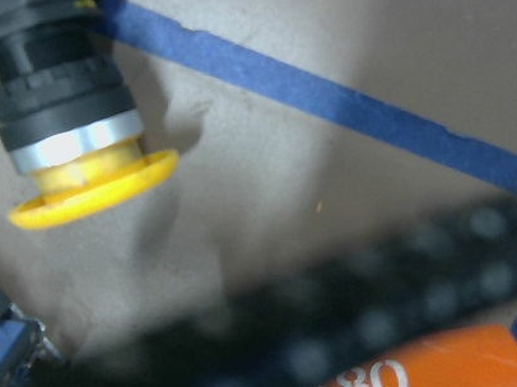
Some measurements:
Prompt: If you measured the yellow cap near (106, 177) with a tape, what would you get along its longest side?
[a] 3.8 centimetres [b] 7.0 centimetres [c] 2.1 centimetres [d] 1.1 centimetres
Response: [a]

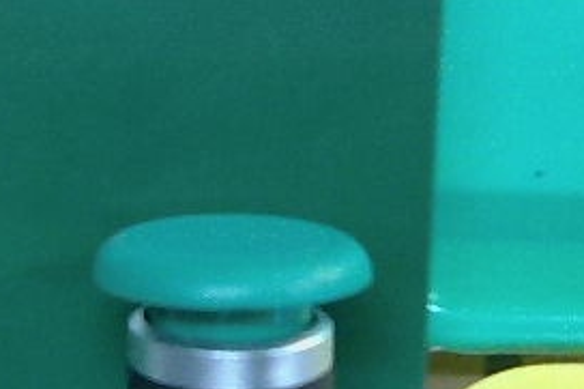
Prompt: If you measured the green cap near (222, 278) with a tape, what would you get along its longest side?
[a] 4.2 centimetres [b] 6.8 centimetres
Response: [a]

